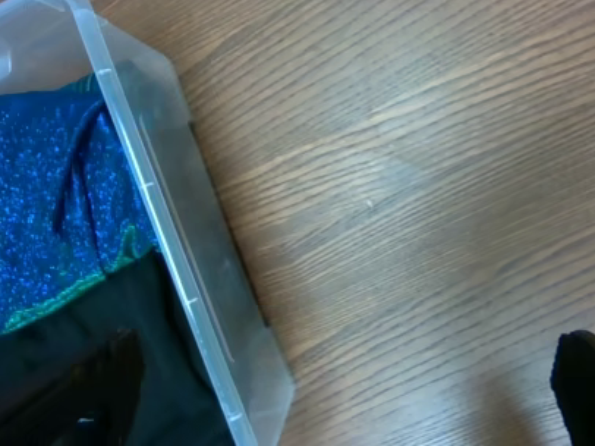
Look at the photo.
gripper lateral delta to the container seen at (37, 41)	0.242 metres to the left
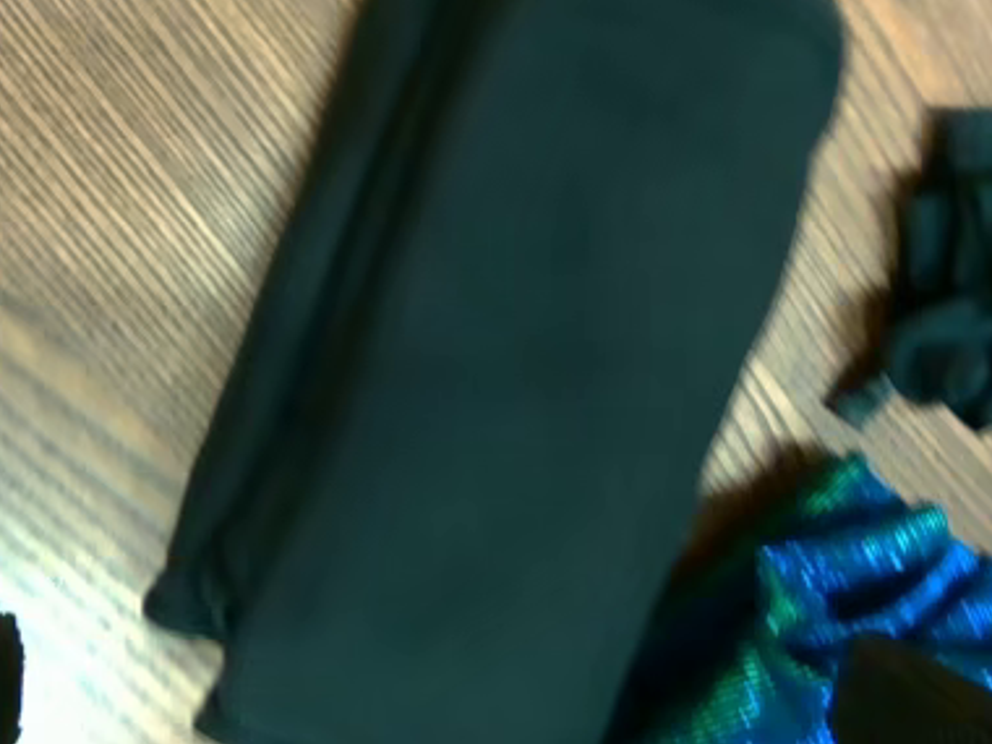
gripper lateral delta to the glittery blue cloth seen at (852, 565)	0.124 metres to the right
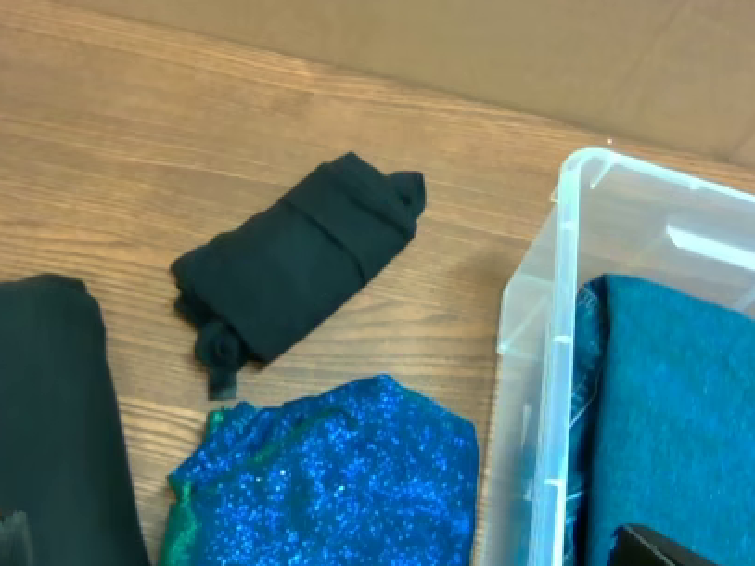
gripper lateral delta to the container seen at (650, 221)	0.233 metres to the right
